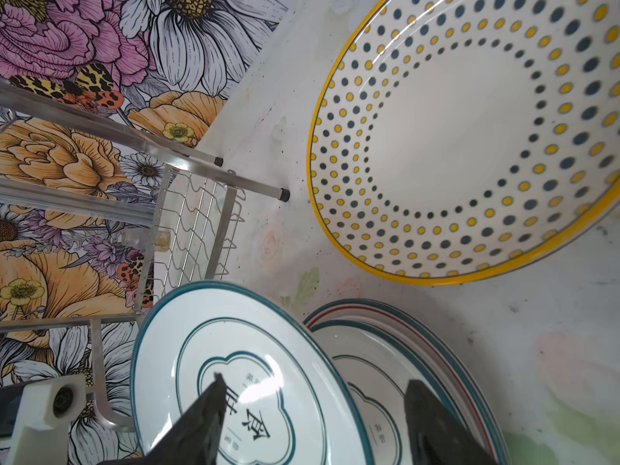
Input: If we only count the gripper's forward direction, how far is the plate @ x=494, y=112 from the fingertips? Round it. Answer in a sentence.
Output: Only counting the approach direction, the plate @ x=494, y=112 is forward of the fingertip plane by 13 centimeters.
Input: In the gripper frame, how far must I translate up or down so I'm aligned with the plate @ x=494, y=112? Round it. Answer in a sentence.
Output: To bring the jaws onto the plate @ x=494, y=112 vertically in the wrist view, the gripper should travel 8 centimeters up.
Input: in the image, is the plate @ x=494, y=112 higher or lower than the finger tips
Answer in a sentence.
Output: In the image, the plate @ x=494, y=112 appears higher than the finger tips.
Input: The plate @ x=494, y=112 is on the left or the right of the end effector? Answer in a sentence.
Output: Aligning the TCP with the plate @ x=494, y=112 requires a shift to the right.
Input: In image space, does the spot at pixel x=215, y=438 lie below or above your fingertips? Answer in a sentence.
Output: In the image, the spot at pixel x=215, y=438 is below the fingertips.
